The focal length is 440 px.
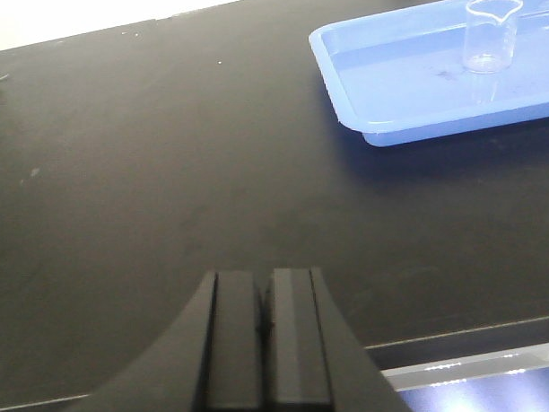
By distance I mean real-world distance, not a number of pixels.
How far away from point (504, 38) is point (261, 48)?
0.299 meters

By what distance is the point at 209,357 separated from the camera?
0.083 meters

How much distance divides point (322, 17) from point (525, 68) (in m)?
0.313

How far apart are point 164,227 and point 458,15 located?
16.61 inches

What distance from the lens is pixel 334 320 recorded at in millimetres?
91

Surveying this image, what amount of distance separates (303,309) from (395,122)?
0.902 feet

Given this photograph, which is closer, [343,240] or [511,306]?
[511,306]

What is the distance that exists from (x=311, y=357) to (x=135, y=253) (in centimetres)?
26.8

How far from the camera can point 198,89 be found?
52.8cm

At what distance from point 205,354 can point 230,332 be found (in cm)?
1.1

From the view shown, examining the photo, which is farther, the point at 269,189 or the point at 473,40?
the point at 473,40

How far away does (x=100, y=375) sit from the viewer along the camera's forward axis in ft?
0.836

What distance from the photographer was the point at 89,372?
0.258 m

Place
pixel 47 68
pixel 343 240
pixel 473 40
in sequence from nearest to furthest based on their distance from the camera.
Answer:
pixel 343 240 → pixel 473 40 → pixel 47 68

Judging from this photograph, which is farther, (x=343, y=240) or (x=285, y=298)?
(x=343, y=240)

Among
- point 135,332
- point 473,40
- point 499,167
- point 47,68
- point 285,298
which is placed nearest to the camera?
point 285,298

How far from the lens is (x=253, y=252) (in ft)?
1.005

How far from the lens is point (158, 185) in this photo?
0.388 meters

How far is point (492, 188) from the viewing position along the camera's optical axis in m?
0.312

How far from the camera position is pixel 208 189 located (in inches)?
14.56

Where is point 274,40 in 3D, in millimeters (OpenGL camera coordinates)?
(0, 229, -607)

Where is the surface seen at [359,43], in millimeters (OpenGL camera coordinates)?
(101, 194, -526)

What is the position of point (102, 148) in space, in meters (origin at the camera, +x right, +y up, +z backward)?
(-0.179, 0.060, -0.457)
